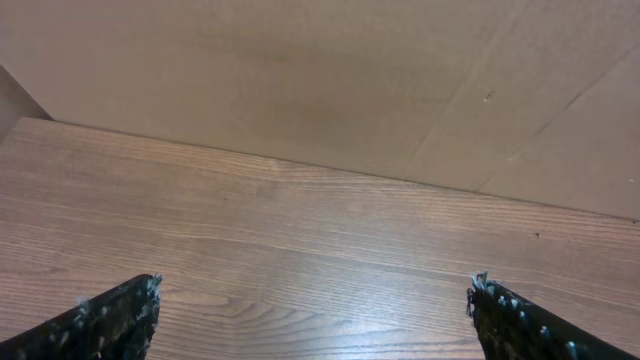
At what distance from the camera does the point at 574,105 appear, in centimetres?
40.1 centimetres, roughly.
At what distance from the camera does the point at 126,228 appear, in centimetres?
52.9 centimetres, roughly.
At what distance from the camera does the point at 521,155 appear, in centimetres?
50.0 centimetres, roughly.
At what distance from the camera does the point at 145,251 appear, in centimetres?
51.4 centimetres, roughly.
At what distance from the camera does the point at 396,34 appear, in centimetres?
35.5 centimetres, roughly.
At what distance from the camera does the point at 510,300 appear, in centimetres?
8.0 centimetres, roughly.
